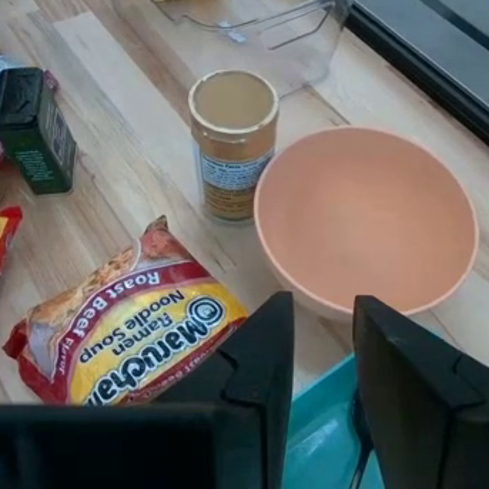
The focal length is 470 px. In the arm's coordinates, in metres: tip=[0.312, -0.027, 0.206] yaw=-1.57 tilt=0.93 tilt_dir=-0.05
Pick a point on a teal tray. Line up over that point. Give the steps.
Teal tray: at (321, 451)
Spot straight below the gripper: (276, 449)
Error right in the picture ~ 0.027 m
Error up in the picture ~ -0.001 m
Picture right, in the arm's axes = (cos(yaw), sin(yaw)) = (cos(-1.57), sin(-1.57)) = (0.001, -1.000)
Picture up, in the arm's axes = (-sin(yaw), cos(yaw)) = (1.000, 0.001)
Move = error right * picture right + error up * picture up = 0.027 * (0.001, -1.000) + (-0.001) * (1.000, 0.001) = (-0.001, -0.027) m
Goal = tip + move = (0.312, -0.027) + (-0.001, -0.027) = (0.311, -0.054) m
Distance to move = sqrt((-0.001)**2 + (-0.027)**2) = 0.027 m
Already lined up (within 0.02 m)? 0.027 >= 0.02, so no
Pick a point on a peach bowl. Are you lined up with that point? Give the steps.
Peach bowl: at (365, 215)
Spot straight below the gripper: (276, 449)
Error right in the picture ~ 0.067 m
Error up in the picture ~ 0.169 m
Picture right, in the arm's axes = (cos(yaw), sin(yaw)) = (cos(-1.57), sin(-1.57)) = (0.001, -1.000)
Picture up, in the arm's axes = (-sin(yaw), cos(yaw)) = (1.000, 0.001)
Move = error right * picture right + error up * picture up = 0.067 * (0.001, -1.000) + 0.169 * (1.000, 0.001) = (0.169, -0.067) m
Goal = tip + move = (0.312, -0.027) + (0.169, -0.067) = (0.481, -0.094) m
Distance to move = sqrt(0.169**2 + (-0.067)**2) = 0.182 m
Lined up (within 0.02 m)? 0.182 >= 0.02, so no
